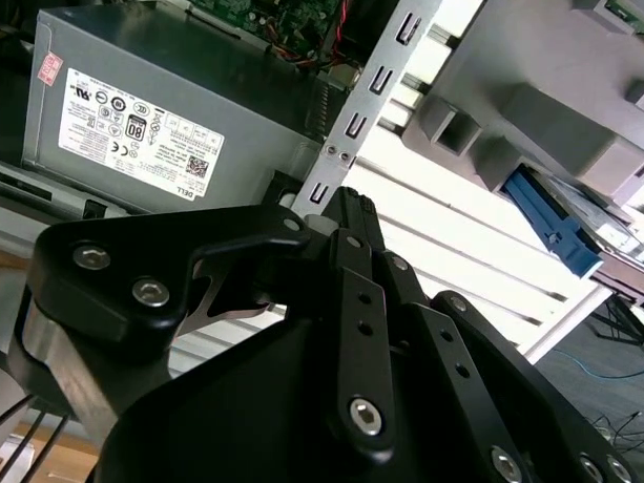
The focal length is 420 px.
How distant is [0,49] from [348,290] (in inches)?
14.86

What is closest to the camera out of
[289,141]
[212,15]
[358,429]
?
[358,429]

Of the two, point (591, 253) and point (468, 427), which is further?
point (591, 253)

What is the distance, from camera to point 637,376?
65.56 inches

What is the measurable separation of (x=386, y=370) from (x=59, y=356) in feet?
0.197

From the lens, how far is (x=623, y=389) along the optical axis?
1.702m

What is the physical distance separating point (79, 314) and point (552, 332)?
0.525 metres

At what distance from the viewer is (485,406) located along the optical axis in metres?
0.076

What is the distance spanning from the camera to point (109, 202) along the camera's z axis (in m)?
0.221

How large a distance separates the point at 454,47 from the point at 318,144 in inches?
7.46

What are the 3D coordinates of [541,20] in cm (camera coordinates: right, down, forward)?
(16.4, -16.5, 30.6)

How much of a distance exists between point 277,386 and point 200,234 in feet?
0.132

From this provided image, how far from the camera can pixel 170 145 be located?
20.9 cm

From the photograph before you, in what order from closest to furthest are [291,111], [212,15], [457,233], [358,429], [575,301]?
[358,429] < [291,111] < [212,15] < [457,233] < [575,301]

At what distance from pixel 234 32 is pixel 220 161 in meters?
0.155

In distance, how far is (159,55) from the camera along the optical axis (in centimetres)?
20.2

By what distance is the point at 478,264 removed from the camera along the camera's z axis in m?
0.434

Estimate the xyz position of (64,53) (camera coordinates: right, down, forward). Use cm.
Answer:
(-11.7, -8.6, 18.7)

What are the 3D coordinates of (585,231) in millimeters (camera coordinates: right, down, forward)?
(160, -6, 251)

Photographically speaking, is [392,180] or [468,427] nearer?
[468,427]

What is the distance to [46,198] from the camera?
0.216 m

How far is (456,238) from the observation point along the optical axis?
41.8cm

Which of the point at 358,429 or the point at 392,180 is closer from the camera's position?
the point at 358,429
